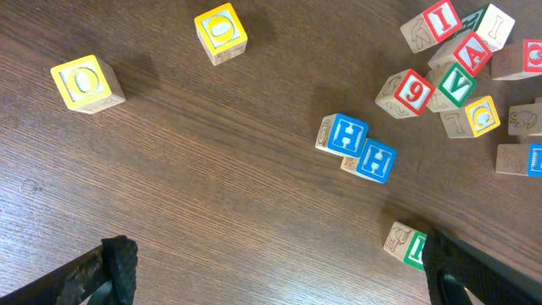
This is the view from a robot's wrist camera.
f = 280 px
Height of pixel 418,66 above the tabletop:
0.0 cm
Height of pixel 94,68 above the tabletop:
3.1 cm
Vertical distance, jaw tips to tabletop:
14.8 cm
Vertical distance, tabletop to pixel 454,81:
3.1 cm
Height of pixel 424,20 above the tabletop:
2.8 cm
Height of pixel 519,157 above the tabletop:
2.3 cm
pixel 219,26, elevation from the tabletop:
3.1 cm
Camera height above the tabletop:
24.1 cm
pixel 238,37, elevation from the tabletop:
3.1 cm
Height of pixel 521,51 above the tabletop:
2.8 cm
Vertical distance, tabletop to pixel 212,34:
3.1 cm
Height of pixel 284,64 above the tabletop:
0.0 cm
